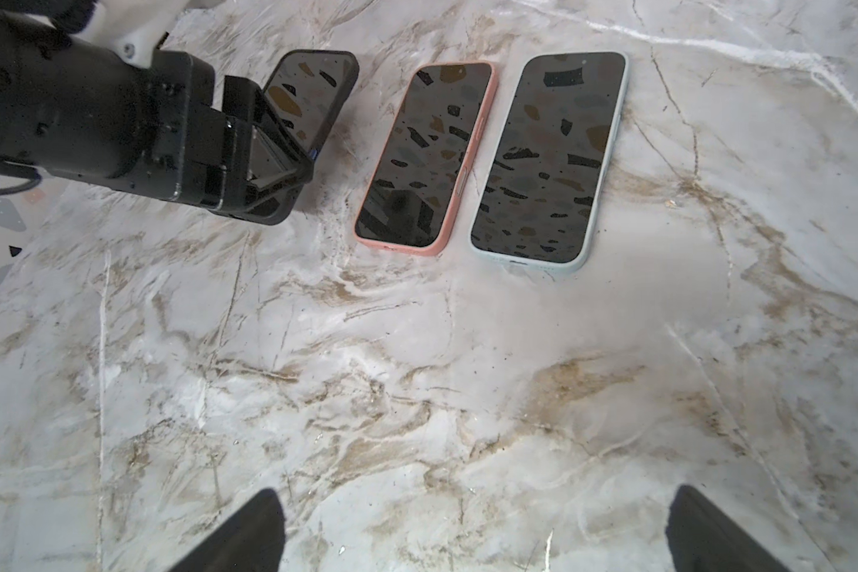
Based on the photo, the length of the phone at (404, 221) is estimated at 15.0 cm.
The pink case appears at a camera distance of 25.8 cm.
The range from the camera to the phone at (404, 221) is 26.8 cm.
